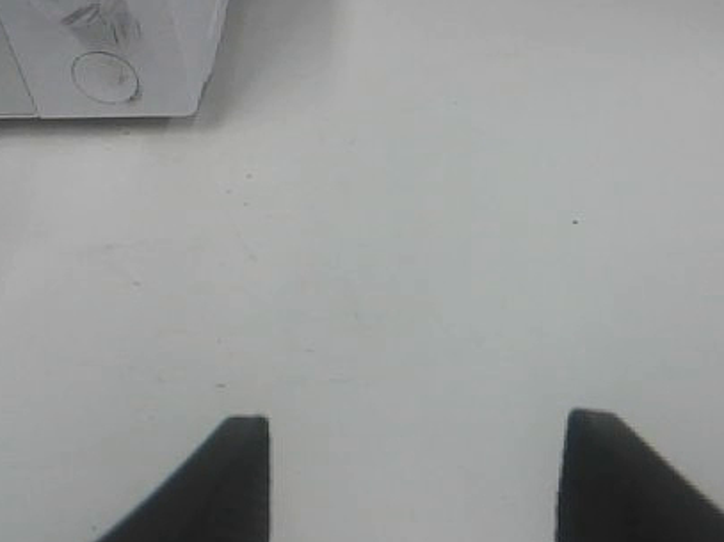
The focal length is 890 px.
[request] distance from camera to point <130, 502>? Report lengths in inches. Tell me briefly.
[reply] From the viewpoint of this photo, point <130, 502> is 15.4 in away.
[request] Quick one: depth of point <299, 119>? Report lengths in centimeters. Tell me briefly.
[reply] The distance from the camera to point <299, 119> is 55.3 cm.
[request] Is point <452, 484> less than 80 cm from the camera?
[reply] yes
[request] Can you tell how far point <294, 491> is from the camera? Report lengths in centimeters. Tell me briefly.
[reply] Relative to the camera, point <294, 491> sits at a depth of 39.0 cm.
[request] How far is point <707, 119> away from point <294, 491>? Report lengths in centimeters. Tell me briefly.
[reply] The 3D distance between point <707, 119> and point <294, 491> comes to 34.1 cm.
